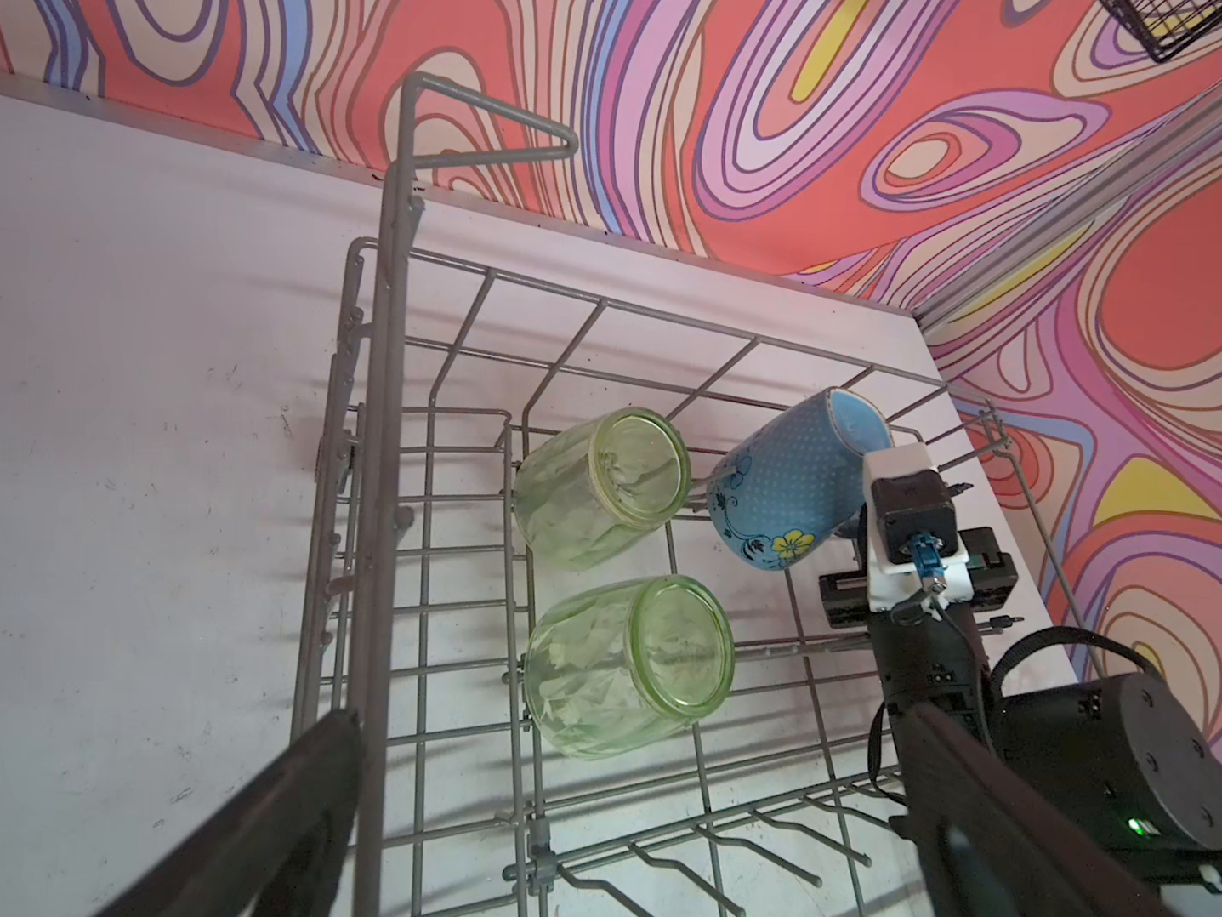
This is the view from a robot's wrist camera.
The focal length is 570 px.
In the real world, how wide is the light blue handled mug?
roughly 7.1 cm
From the image, estimate how long the light blue handled mug really is.
roughly 12.2 cm
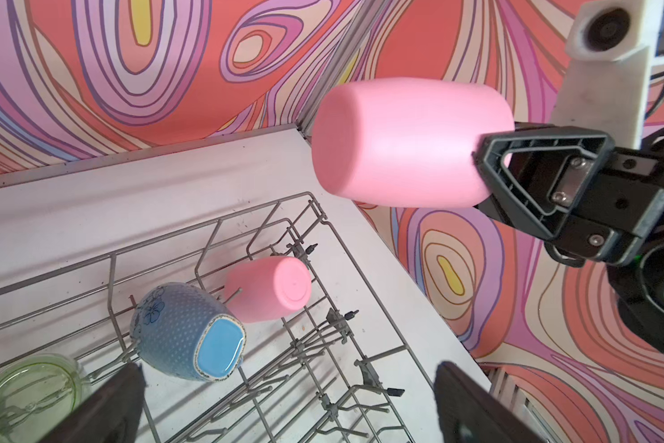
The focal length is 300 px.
In the real world, how wide is the pink tumbler at (398, 131)?
roughly 9.3 cm
